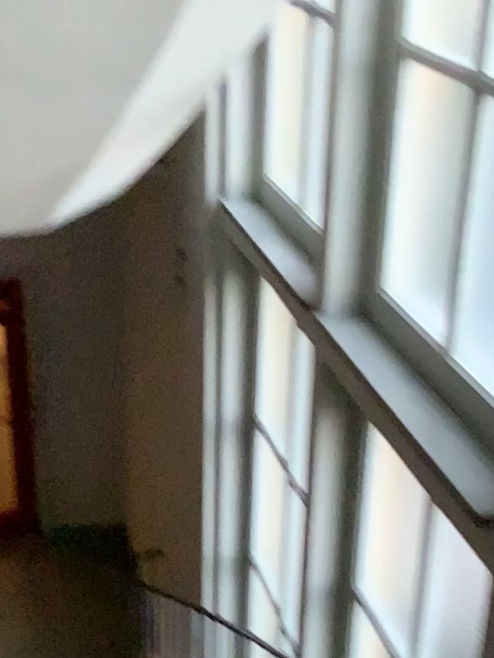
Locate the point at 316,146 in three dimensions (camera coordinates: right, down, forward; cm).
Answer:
(25, -65, 439)

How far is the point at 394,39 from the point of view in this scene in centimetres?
412

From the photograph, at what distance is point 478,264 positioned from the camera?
370cm

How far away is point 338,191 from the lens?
14.3ft

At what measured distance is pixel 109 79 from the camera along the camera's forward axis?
377 centimetres

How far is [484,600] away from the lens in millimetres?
3278

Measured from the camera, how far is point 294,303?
4877 mm

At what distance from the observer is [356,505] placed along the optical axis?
483 centimetres

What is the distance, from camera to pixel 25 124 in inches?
162

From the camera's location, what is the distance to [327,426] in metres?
4.83
